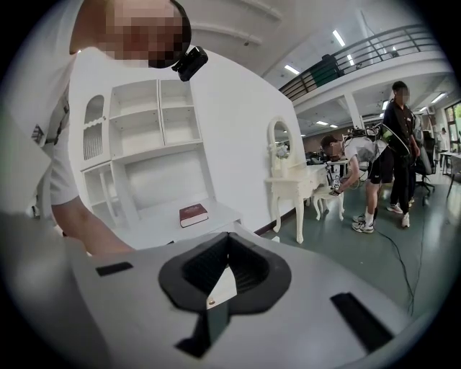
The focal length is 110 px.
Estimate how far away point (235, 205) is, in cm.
120.9
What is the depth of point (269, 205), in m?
1.462
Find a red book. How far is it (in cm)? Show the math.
Location: (192, 214)
Opposite edges: (180, 219), (206, 210)
Span in pixels = √((206 - 180)² + (219 - 210)²) = 28 px
Real span ≈ 15.6 cm
Distance = focal length · real span / span in pixels = 110 · 15.6 / 28 = 61.3 cm
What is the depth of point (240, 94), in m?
1.201
